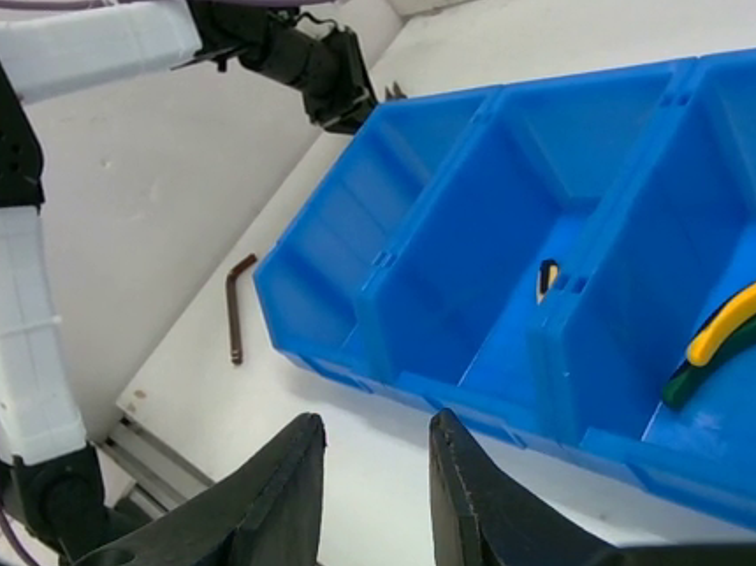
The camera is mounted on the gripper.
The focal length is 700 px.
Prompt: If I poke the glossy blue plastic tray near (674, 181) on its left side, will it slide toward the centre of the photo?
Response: no

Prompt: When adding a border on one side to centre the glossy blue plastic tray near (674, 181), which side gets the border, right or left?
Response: right

